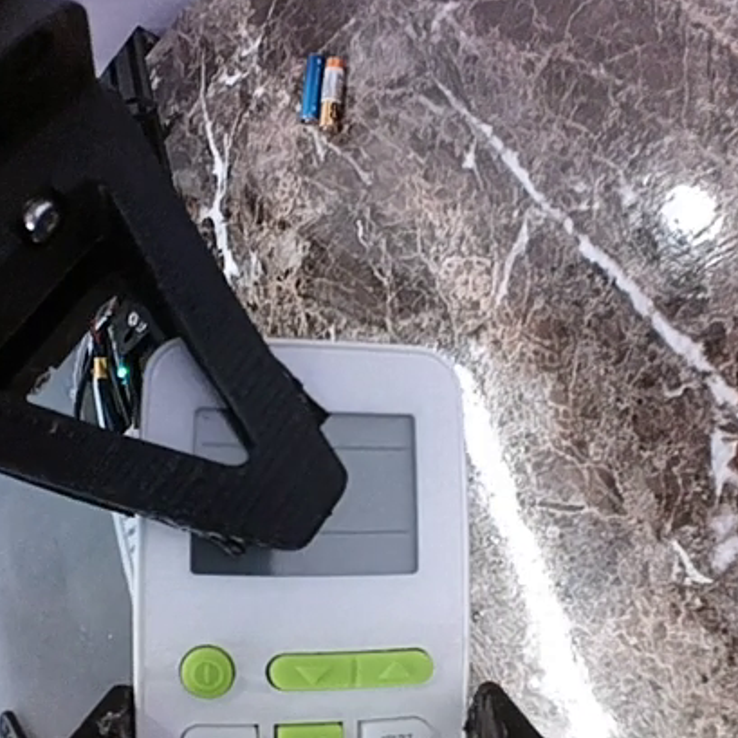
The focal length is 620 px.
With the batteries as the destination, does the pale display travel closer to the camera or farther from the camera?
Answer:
Farther
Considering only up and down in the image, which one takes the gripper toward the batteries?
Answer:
Up
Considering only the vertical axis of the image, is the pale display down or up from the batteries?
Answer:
Down
